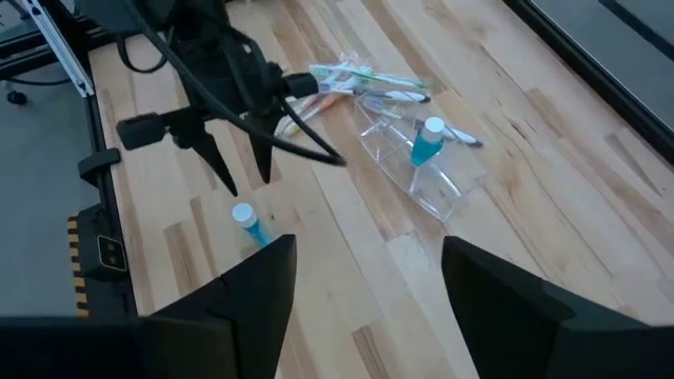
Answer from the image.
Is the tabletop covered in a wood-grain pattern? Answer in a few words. Yes, it is
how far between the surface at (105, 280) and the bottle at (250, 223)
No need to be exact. 21 cm.
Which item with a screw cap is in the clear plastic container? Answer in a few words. A small bottle of blue liquid
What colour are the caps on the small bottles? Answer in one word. White
